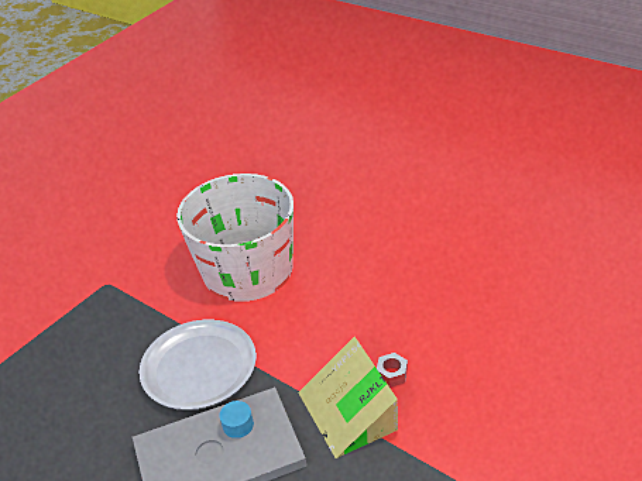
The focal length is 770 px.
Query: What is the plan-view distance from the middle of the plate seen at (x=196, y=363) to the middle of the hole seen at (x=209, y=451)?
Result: around 125 millimetres
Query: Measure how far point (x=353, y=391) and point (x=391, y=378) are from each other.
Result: around 55 millimetres
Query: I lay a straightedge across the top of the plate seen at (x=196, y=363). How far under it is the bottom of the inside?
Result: around 10 millimetres
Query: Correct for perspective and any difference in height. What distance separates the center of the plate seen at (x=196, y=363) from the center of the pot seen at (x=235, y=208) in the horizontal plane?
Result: around 171 millimetres
